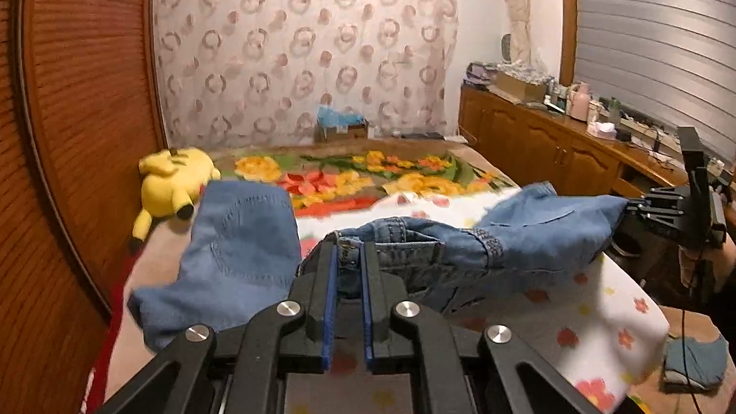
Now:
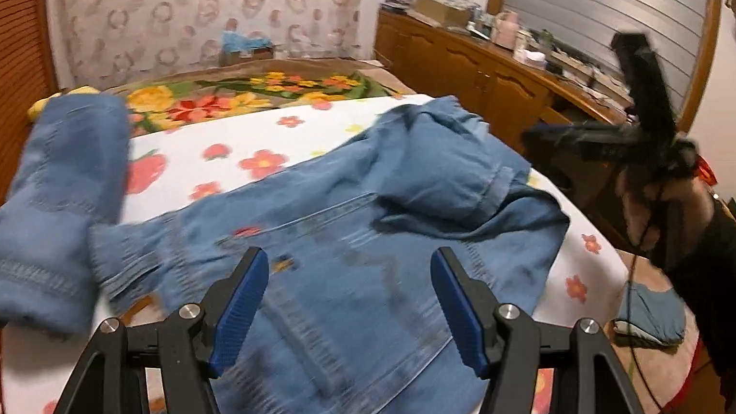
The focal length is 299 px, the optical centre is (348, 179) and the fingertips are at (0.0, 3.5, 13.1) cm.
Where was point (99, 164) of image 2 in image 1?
[285, 249]
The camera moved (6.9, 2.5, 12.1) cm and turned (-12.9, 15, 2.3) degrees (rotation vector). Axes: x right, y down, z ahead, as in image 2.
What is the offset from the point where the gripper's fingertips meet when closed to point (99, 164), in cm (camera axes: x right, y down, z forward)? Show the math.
Same point in image 1: (285, 249)
Lens distortion: too large to triangulate
Depth ≈ 20.5 cm
Right of the camera ≈ -23.1 cm
Down from the camera ≈ -1.4 cm
Offset = (right, down, depth) - fingertips = (-23.1, -1.4, 20.5) - (0.0, 3.5, 13.1) = (-23.1, -4.9, 7.4) cm
If I closed now, would that point be between the fingertips? no
